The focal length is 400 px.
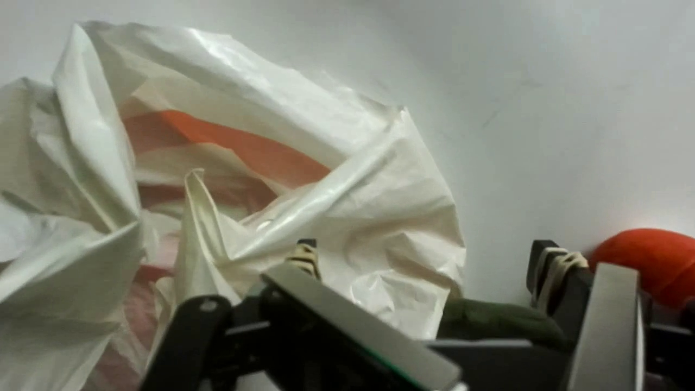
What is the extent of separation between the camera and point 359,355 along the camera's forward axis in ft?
0.265

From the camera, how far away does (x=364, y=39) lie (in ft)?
0.772

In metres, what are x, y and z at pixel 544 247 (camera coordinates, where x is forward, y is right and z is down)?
(0.152, 0.075, 0.019)

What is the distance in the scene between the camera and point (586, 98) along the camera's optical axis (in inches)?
9.58

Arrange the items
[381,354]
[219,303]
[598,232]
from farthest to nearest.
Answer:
[598,232] → [219,303] → [381,354]

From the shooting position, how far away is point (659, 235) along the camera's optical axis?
9.96 inches

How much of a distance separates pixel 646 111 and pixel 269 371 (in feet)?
0.869

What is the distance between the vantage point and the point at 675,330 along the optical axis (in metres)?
0.110

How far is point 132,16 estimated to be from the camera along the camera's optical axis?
23.2cm

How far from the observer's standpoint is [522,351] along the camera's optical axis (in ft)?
0.304

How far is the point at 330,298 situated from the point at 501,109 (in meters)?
0.192

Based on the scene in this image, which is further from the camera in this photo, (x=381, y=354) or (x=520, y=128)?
(x=520, y=128)

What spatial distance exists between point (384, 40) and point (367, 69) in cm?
1.9

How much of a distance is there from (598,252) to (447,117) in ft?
0.455

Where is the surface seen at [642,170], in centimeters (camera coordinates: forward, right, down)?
(25.6, 18.8, -1.8)

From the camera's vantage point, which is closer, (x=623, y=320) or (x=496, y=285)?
(x=623, y=320)

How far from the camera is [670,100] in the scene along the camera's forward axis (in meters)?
0.243
